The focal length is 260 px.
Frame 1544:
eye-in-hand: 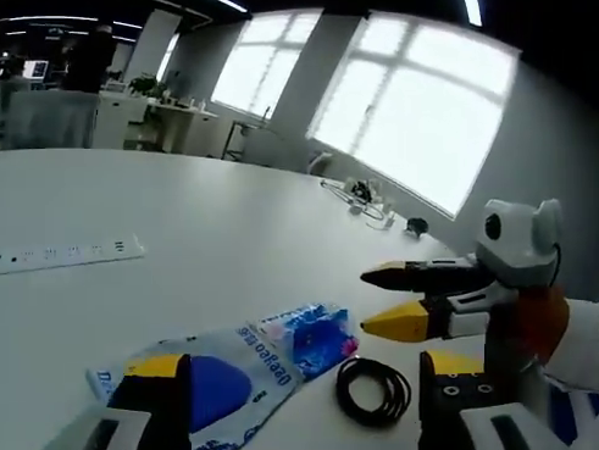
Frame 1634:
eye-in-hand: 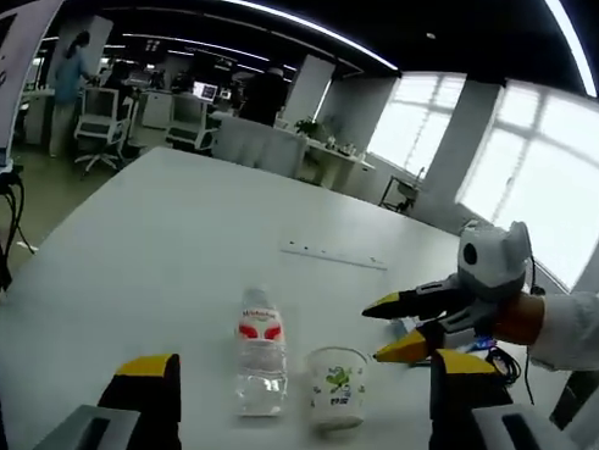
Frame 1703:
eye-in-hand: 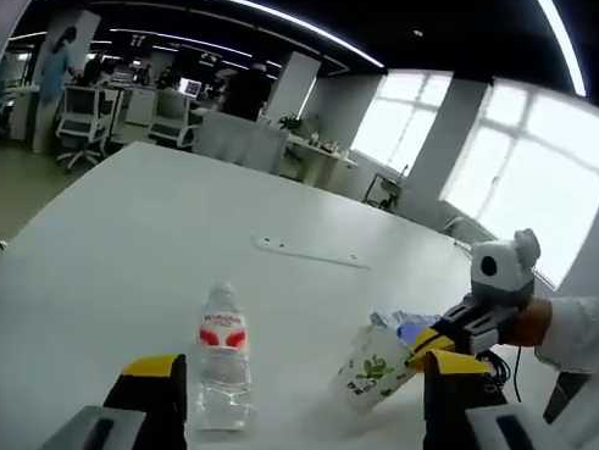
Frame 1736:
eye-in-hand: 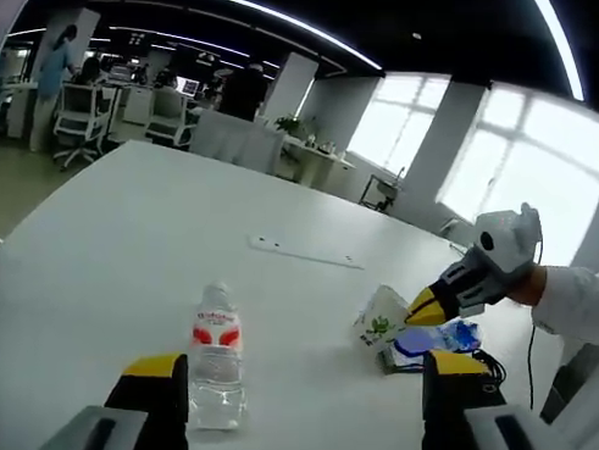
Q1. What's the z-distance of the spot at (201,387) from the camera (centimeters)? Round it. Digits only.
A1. 17

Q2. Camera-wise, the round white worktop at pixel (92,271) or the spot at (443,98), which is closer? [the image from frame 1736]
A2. round white worktop at pixel (92,271)

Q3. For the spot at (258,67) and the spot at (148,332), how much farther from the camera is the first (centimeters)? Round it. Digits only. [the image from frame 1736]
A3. 206

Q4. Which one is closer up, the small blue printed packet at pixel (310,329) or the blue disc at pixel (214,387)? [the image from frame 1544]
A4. blue disc

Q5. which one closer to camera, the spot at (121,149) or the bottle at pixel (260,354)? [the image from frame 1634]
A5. bottle at pixel (260,354)

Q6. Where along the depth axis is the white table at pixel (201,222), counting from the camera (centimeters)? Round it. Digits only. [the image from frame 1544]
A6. 53

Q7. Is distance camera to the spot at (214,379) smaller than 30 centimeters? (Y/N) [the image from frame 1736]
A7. Y

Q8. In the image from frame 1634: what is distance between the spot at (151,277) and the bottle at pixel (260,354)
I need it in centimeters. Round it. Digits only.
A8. 21

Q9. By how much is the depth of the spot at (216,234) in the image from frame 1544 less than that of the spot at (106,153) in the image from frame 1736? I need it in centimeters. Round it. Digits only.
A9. 212

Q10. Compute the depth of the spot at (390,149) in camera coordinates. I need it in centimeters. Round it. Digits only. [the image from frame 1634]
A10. 407

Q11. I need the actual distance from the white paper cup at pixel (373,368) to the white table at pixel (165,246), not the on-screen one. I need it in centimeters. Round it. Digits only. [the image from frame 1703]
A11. 36

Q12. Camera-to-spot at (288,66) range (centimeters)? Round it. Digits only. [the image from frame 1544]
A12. 293

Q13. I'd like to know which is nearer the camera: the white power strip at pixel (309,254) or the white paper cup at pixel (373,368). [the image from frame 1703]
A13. white paper cup

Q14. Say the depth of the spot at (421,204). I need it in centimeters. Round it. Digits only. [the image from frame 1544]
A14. 200

